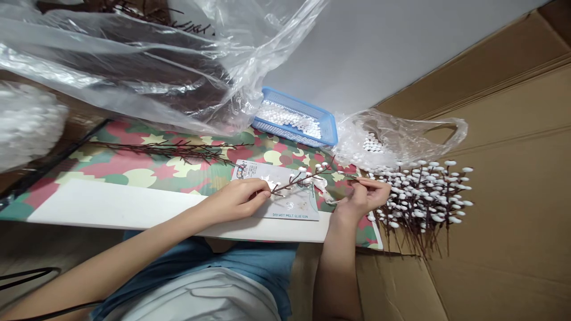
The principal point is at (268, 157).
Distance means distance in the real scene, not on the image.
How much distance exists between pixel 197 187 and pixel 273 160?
0.182m

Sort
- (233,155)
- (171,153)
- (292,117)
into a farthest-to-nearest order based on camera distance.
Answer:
(292,117) → (233,155) → (171,153)

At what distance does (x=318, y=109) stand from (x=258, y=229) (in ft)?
1.566

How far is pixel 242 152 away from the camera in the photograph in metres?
0.325

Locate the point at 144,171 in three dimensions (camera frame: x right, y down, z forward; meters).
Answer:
(-0.212, 0.031, 0.238)

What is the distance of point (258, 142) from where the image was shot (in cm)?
36.2

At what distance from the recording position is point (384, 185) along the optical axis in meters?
0.240

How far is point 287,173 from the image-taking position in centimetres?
33.5

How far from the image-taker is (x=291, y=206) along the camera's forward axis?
11.50 inches

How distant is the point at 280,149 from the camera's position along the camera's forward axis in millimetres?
378

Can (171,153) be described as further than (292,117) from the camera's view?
No

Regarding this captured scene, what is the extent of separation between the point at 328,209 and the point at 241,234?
0.207 m

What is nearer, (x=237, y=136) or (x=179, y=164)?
(x=179, y=164)

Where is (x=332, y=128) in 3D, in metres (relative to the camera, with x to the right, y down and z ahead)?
(0.201, -0.120, 0.436)

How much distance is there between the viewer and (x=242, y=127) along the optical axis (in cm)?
24.4

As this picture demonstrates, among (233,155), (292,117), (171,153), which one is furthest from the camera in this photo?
(292,117)

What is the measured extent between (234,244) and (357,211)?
1.279 feet

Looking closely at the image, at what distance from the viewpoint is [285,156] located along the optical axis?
0.372m

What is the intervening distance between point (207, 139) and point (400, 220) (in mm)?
570

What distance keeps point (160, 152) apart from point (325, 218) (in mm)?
383

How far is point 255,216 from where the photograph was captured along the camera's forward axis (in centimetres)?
25.8

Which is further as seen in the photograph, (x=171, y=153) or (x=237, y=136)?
(x=237, y=136)

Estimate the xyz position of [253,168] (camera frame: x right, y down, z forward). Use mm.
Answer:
(-32, 32, 307)
